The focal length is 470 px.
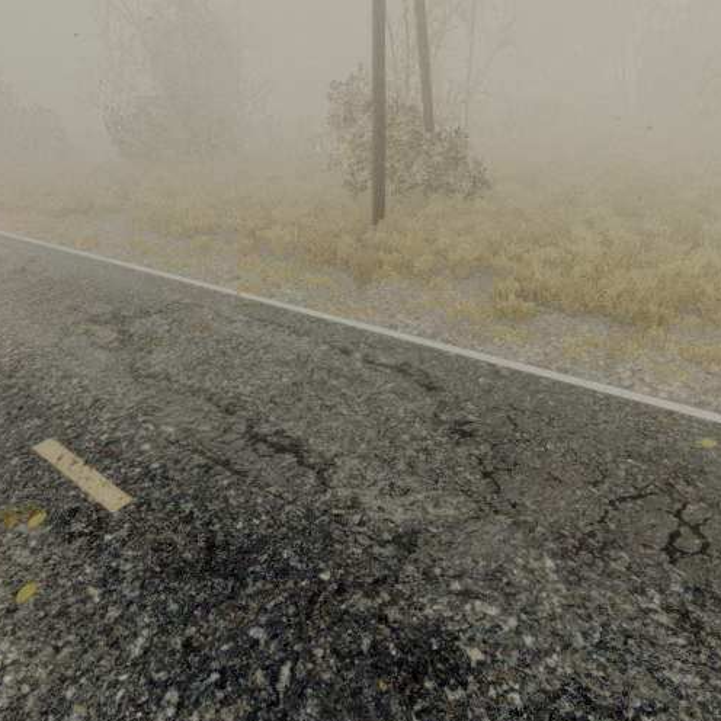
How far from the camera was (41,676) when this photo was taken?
9.14 feet

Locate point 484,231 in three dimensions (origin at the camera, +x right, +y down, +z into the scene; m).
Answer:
(2.48, -2.57, 9.10)

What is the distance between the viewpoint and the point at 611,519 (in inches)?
129

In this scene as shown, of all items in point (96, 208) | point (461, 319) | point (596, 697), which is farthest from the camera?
point (96, 208)

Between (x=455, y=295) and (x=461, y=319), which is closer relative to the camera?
(x=461, y=319)

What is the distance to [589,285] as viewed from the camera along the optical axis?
20.3 ft

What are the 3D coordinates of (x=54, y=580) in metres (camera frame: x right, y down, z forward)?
(-2.09, 1.51, 3.32)

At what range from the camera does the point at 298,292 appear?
26.4 feet

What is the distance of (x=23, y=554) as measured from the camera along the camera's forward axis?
3538mm

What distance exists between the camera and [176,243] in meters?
11.5

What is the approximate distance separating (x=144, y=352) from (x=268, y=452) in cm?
290

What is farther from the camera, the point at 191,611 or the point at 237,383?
the point at 237,383

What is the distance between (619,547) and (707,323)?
433cm

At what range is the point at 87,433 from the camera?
186 inches

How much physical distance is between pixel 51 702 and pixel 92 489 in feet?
5.52

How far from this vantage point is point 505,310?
653cm

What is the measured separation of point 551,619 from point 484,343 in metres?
3.71

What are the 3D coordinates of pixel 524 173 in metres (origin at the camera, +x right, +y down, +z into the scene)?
(4.78, -5.46, 13.25)

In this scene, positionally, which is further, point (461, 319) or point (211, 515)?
point (461, 319)

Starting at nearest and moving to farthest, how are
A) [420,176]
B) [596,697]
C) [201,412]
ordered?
[596,697] → [201,412] → [420,176]

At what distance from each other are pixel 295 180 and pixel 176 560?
15888mm

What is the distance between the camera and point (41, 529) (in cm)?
372
